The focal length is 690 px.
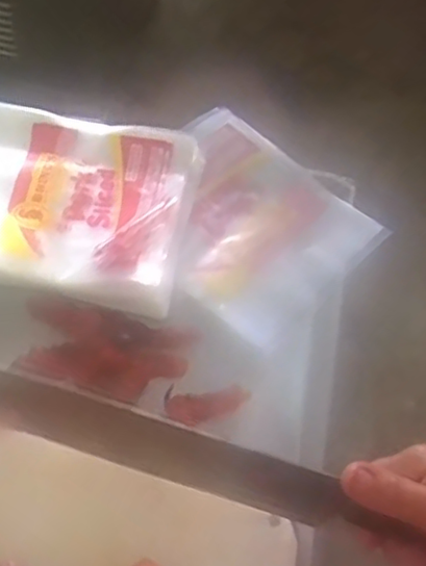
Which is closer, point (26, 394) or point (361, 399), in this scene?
point (26, 394)

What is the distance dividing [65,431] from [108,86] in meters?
1.432

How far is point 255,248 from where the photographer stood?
1.865 ft

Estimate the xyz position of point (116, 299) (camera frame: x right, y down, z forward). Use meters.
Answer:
(-0.072, 0.012, 0.506)

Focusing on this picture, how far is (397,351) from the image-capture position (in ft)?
5.212

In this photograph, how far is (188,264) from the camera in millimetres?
548

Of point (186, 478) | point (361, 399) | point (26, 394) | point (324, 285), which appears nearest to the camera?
point (26, 394)

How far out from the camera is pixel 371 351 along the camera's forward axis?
1561mm

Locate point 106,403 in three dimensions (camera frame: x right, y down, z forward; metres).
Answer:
(-0.049, 0.055, 0.308)

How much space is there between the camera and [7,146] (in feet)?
1.824

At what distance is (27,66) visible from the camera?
157.3 cm

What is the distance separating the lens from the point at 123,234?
49.6 cm

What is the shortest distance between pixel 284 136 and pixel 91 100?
1035 mm

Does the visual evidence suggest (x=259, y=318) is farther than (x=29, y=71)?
No

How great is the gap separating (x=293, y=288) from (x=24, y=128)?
0.255m

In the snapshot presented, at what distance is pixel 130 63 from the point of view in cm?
158.4

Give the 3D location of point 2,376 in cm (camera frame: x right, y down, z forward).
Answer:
(-9.2, 4.1, 29.2)

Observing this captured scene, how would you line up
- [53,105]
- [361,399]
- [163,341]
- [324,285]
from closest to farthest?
[163,341] → [324,285] → [361,399] → [53,105]

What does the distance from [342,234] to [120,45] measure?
1.141 metres

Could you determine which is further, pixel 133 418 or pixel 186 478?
pixel 186 478

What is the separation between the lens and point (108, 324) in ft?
1.649

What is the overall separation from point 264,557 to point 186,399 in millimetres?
118

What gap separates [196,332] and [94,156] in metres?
0.172
